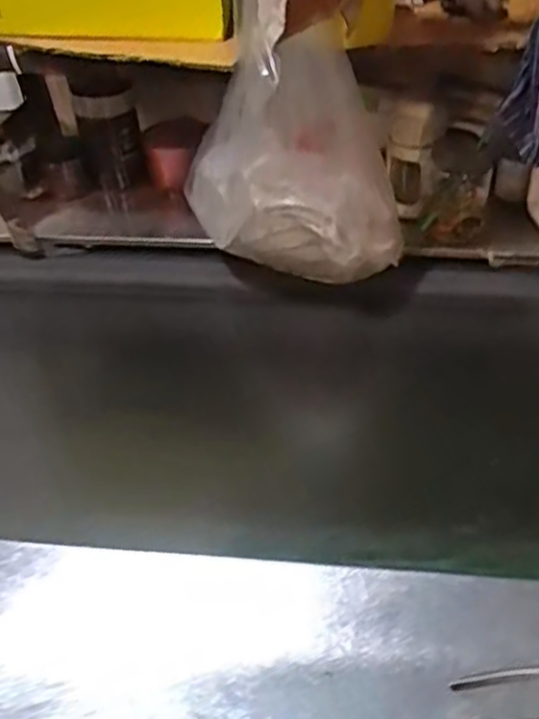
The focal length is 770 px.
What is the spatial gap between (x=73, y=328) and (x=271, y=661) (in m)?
0.562

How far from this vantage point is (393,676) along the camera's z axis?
1.748 ft

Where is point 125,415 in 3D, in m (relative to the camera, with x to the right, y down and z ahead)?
(-0.186, 0.073, 1.005)

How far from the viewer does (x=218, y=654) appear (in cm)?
54.6

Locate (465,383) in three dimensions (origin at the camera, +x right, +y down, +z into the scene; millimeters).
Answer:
(234, 28, 903)

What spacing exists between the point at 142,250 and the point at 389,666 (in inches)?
25.57

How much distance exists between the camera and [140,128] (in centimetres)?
114.8

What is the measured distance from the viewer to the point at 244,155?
819mm

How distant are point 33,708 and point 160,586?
116 millimetres

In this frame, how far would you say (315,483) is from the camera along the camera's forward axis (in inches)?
38.66

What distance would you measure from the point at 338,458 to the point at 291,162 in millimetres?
372

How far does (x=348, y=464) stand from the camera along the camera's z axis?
0.969 meters

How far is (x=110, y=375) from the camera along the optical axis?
3.262ft

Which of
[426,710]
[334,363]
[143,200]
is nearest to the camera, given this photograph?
[426,710]

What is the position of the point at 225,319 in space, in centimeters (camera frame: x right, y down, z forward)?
(-5.5, -5.0, 96.8)

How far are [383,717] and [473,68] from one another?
26.43 inches

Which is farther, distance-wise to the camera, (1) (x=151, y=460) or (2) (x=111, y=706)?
(1) (x=151, y=460)

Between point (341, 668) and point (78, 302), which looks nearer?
point (341, 668)

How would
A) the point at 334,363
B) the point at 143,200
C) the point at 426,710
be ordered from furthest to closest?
1. the point at 143,200
2. the point at 334,363
3. the point at 426,710

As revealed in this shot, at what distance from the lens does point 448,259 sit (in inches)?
38.27

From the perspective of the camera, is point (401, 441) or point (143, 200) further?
point (143, 200)

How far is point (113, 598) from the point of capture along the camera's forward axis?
58.6 cm

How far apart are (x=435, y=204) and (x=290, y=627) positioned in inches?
24.42
